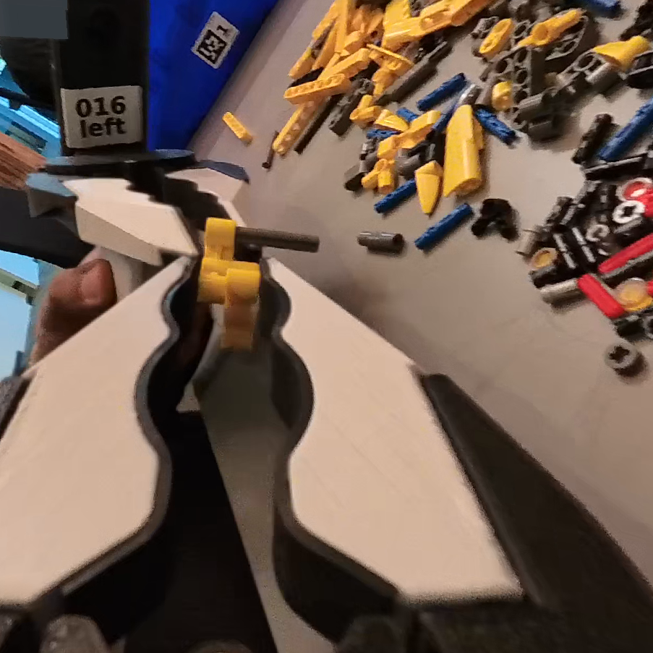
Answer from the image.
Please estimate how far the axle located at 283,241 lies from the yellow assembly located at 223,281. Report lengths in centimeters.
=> 4.4 cm
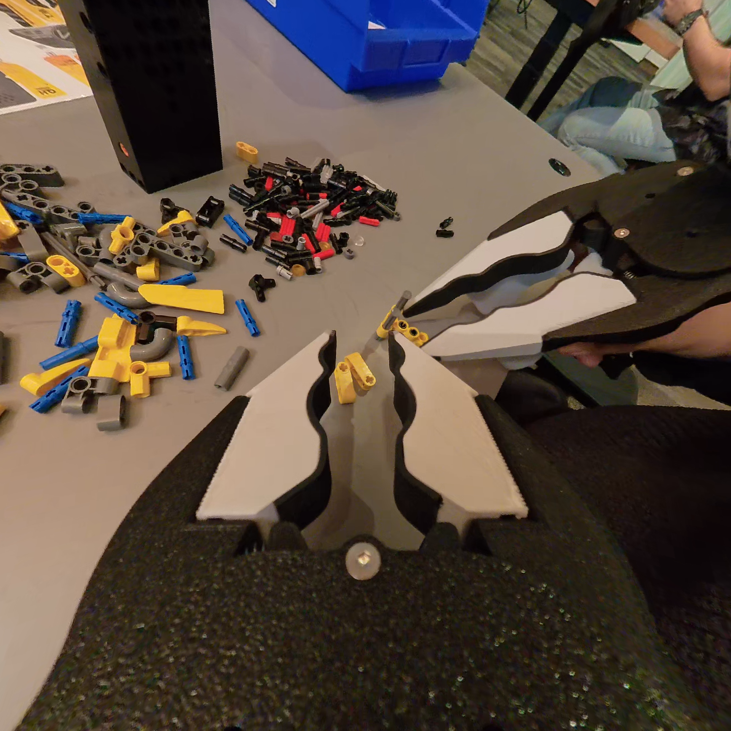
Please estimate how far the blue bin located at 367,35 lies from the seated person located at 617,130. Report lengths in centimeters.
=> 158.8 cm
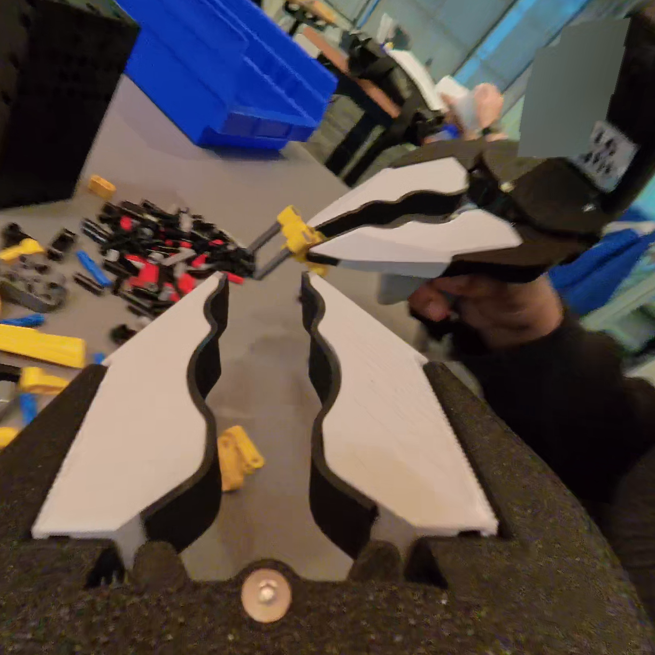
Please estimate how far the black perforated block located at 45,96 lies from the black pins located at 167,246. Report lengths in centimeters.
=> 10.7 cm
